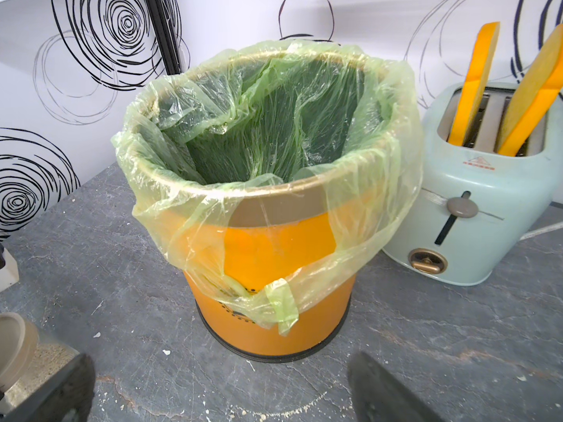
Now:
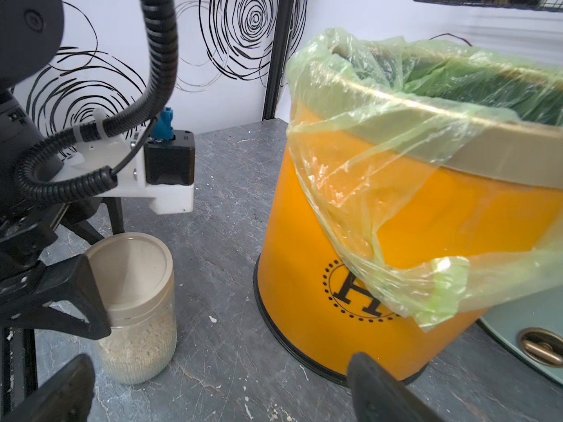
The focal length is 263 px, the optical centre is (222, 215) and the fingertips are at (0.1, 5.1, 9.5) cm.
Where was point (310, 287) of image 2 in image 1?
[219, 309]
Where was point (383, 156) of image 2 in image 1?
[190, 230]
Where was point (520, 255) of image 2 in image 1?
[324, 260]
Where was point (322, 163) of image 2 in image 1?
[162, 237]
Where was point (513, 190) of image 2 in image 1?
[287, 226]
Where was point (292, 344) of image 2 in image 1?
[235, 347]
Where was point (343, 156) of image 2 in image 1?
[170, 232]
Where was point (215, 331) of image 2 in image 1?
[170, 362]
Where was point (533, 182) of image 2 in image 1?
[295, 219]
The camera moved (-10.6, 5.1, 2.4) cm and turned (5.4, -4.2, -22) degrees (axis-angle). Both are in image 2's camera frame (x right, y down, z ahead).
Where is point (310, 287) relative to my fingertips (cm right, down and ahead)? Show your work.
Match in image 1: (219, 309)
Lens distortion: small
Corrected for the turn = (219, 309) rotated by (-5.4, 4.2, 22) degrees = (197, 332)
Disparity in x = 197 - 310 = -113 px
Pixels from centre = 197 - 222 = -25 px
Depth = (focal length * move right - pixels from centre * move ahead) / disparity = (263 * (-10.6) - (-25) * 2.4) / (-113) = (-2787.8 - (-60)) / (-113) = -2727.8 / (-113) = 24.1 cm
Right of the camera ≈ 8.1 cm
Down from the camera ≈ 6.2 cm
Offset = (right, down, depth) - fingertips = (8.1, 6.2, 24.1) - (0.1, 5.1, 9.5) = (8.0, 1.1, 14.6) cm
Is that point where the fingertips would close? no
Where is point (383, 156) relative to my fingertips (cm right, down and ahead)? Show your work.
Match in image 1: (190, 230)
Lens distortion: small
Corrected for the turn = (190, 230) rotated by (-5.4, 4.2, 22) degrees = (201, 245)
Disparity in x = 201 - 383 = -182 px
Pixels from centre = 201 - 222 = -21 px
Depth = (focal length * move right - pixels from centre * move ahead) / disparity = (263 * (-10.6) - (-21) * 2.4) / (-182) = (-2787.8 - (-50.4)) / (-182) = -2737.4 / (-182) = 15.0 cm
Right of the camera ≈ 9.1 cm
Down from the camera ≈ -3.2 cm
Offset = (right, down, depth) - fingertips = (9.1, -3.2, 15.0) - (0.1, 5.1, 9.5) = (9.0, -8.3, 5.5) cm
Is that point where the fingertips would close? no
